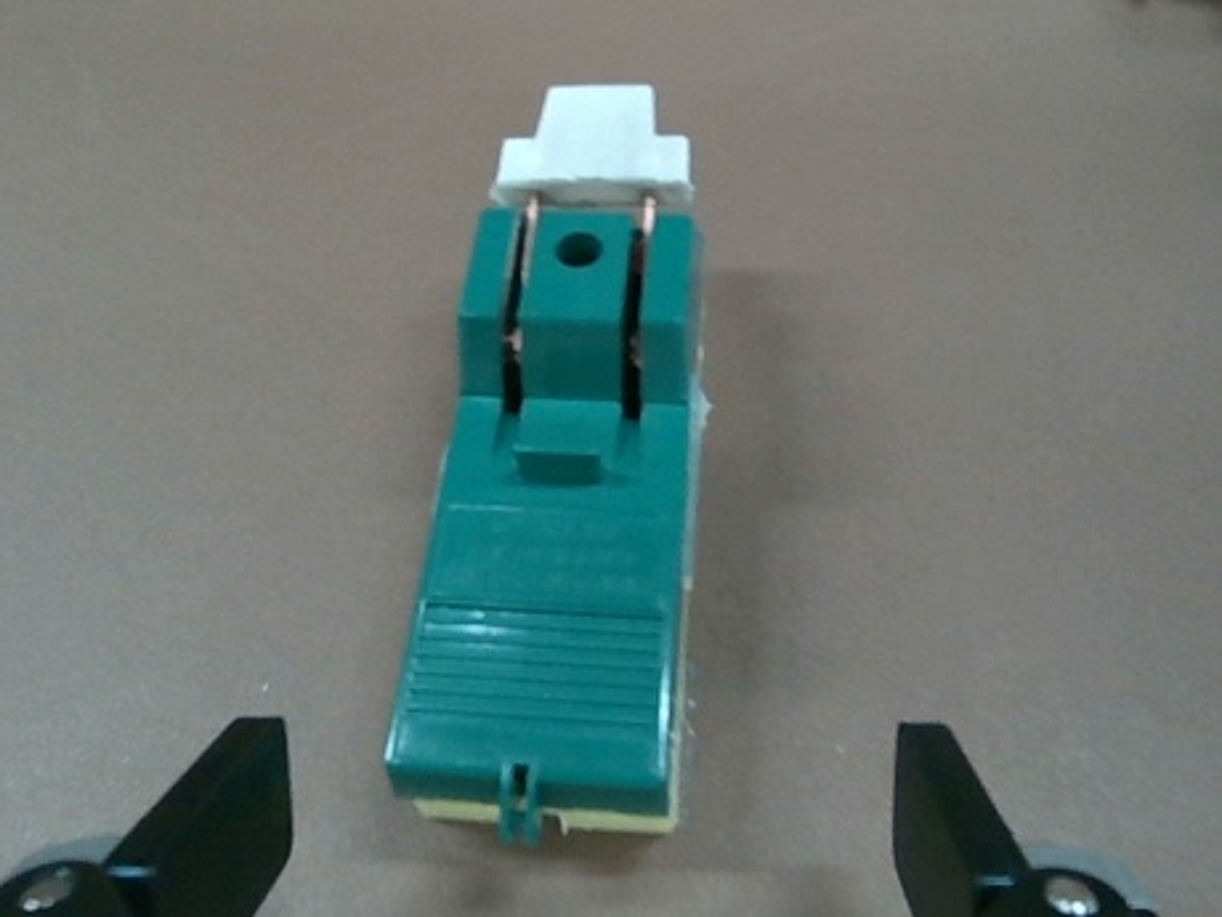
Q: Work out how far the load switch is from the camera's viewpoint. Round it.
A: Looking through the camera, the load switch is about 17 centimetres away.
Q: Can I get the width of the load switch? Round it.
A: The width of the load switch is 4 centimetres.
Q: Need to know how long the load switch is before moving on. Round it.
A: At full length, the load switch measures close to 14 centimetres.
